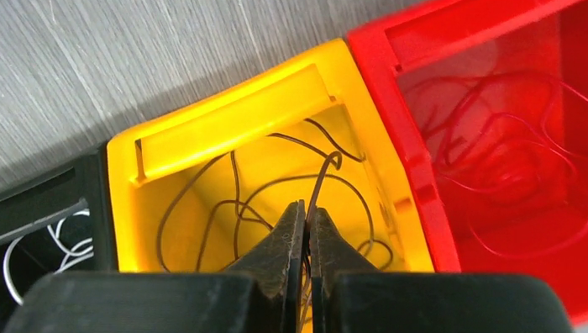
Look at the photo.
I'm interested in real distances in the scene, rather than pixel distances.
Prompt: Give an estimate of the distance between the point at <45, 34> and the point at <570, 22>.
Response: Around 0.257 metres

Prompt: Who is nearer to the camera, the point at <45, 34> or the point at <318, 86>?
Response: The point at <318, 86>

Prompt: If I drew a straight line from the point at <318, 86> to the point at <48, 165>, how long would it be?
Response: Around 0.166 metres

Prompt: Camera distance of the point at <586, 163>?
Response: Around 0.196 metres

